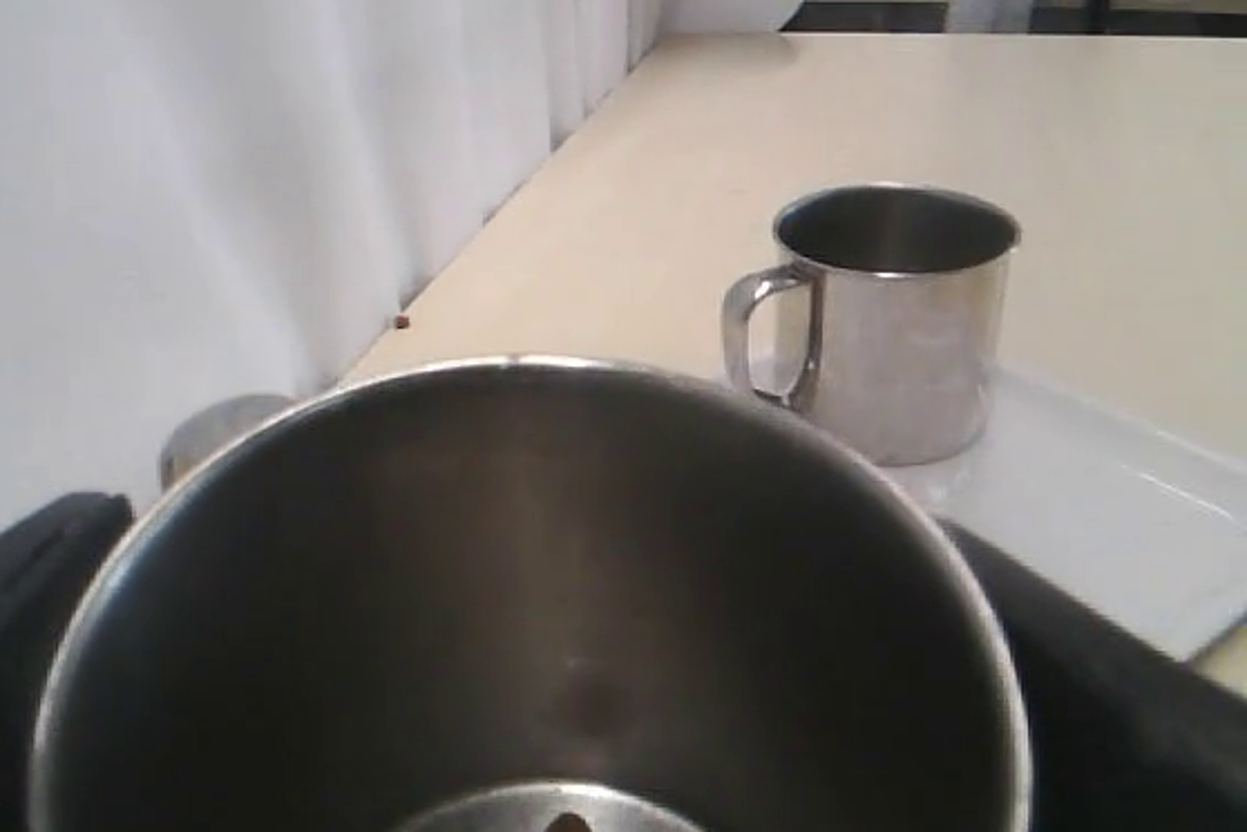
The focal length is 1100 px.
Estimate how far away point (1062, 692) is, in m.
0.085
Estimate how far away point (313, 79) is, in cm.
46.0
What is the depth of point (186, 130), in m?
0.388
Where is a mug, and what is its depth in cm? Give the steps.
Location: (877, 399)
Edge pixels: (727, 293), (995, 342)
Apparent size = √((995 − 727)² + (342 − 293)²) = 272 px
Physical size ≈ 9.7 cm
Distance from the camera = focal length × physical size / apparent size = 1100 × 9.7 / 272 = 39.2 cm
